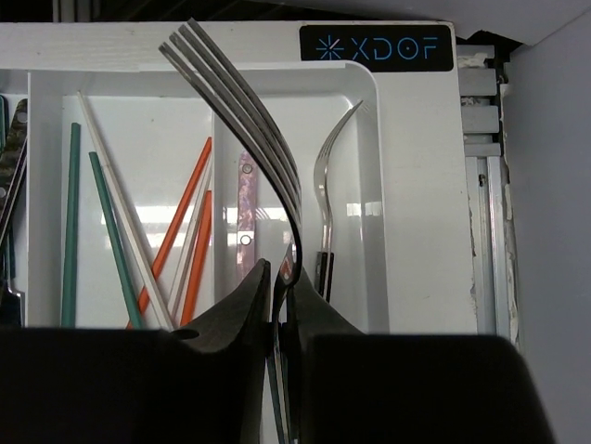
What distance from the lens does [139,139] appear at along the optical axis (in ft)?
0.768

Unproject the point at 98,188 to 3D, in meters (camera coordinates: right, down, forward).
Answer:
(-0.123, -0.021, 0.226)

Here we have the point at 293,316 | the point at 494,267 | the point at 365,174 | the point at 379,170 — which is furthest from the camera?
the point at 494,267

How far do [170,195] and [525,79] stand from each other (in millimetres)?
276

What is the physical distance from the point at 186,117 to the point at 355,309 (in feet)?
0.555

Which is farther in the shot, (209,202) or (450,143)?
(450,143)

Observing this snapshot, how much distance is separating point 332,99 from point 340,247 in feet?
0.329

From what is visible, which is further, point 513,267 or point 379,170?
point 513,267

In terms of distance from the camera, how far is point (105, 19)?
0.799 feet

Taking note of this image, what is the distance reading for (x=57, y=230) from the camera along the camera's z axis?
224 millimetres

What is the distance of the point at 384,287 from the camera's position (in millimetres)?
221

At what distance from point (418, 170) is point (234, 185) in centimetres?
12.9

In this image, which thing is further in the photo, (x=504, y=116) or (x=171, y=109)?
(x=504, y=116)

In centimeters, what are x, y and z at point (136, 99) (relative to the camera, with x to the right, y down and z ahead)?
(-10.3, -7.9, 23.5)

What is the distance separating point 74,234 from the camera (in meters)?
0.226

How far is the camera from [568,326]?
0.249 metres

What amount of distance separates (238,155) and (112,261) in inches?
4.14

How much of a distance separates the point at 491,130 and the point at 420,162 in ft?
0.252

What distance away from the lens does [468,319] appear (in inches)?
10.04

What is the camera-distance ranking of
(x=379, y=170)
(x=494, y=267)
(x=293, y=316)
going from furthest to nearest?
(x=494, y=267) > (x=379, y=170) > (x=293, y=316)

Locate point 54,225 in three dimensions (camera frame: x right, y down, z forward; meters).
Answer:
(-0.148, 0.002, 0.221)

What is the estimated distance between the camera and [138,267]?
22.8cm

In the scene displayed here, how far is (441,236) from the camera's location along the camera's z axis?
256mm
